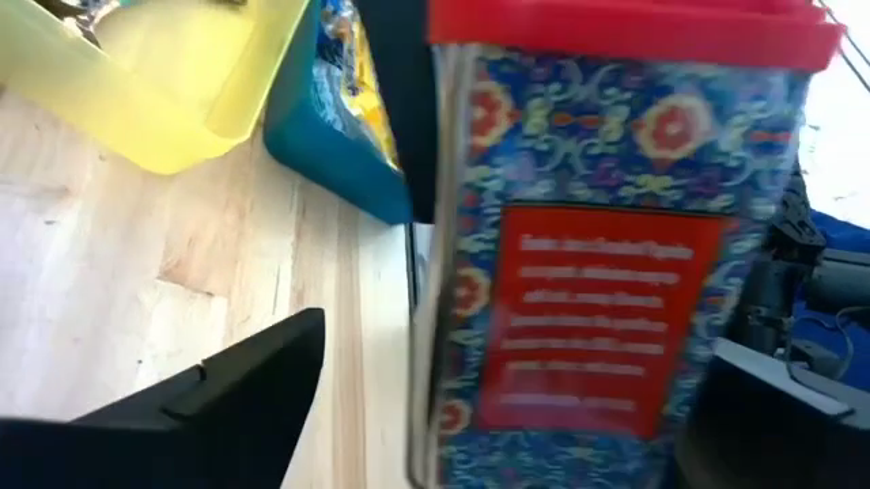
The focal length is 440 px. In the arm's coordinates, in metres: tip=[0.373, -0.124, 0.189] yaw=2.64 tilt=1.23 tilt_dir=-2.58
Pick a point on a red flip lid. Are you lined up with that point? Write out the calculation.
Red flip lid: at (741, 33)
Spot straight below the gripper: (114, 434)
Error right in the picture ~ -0.046 m (as if seen from straight overhead; perspective puts the point's pixel right of the landing spot)
Error up in the picture ~ 0.001 m
Picture right, in the arm's axes = (cos(yaw), sin(yaw)) = (cos(2.64), sin(2.64)) = (-0.877, 0.481)
Picture up, in the arm's axes = (-sin(yaw), cos(yaw)) = (-0.481, -0.877)
Move = error right * picture right + error up * picture up = -0.046 * (-0.877, 0.481) + 0.001 * (-0.481, -0.877) = (0.040, -0.023) m
Target = tip + move = (0.373, -0.124) + (0.040, -0.023) = (0.413, -0.147) m
Distance to move = sqrt(0.040**2 + (-0.023)**2) = 0.046 m
Lined up (within 0.02 m)? 0.046 >= 0.02, so no
